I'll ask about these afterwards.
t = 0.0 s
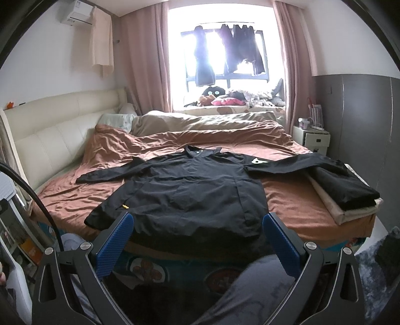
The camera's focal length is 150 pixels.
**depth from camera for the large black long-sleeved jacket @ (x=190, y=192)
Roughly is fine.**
538 mm

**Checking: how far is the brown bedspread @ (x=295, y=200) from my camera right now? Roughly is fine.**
448 mm

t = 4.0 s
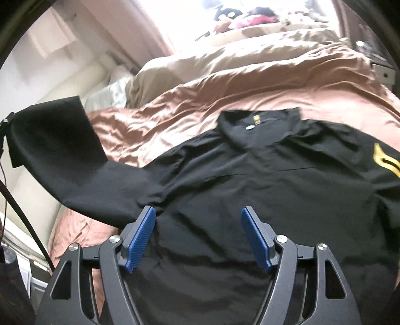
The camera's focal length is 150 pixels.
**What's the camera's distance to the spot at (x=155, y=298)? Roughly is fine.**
200 mm

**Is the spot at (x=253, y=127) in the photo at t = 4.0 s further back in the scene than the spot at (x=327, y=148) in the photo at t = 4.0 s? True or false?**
true

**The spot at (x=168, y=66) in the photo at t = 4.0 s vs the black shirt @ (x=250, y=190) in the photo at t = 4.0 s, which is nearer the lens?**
the black shirt @ (x=250, y=190) in the photo at t = 4.0 s

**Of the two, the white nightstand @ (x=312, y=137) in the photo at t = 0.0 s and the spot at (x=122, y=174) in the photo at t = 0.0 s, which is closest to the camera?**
the spot at (x=122, y=174) in the photo at t = 0.0 s

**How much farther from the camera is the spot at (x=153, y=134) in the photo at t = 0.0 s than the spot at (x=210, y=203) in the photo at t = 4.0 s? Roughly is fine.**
1110 mm

